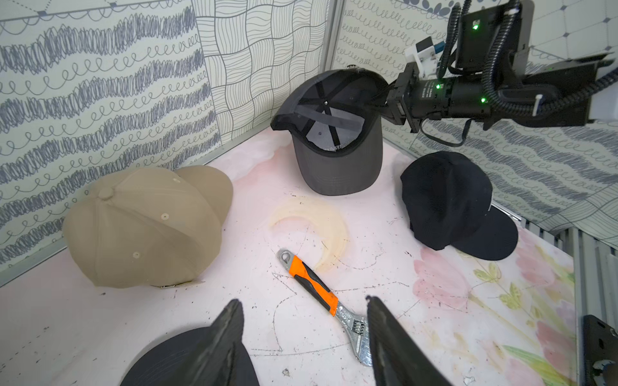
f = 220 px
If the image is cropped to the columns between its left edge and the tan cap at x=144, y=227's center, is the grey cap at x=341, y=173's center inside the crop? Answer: no
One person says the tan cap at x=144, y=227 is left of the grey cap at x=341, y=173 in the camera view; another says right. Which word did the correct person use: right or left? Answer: left
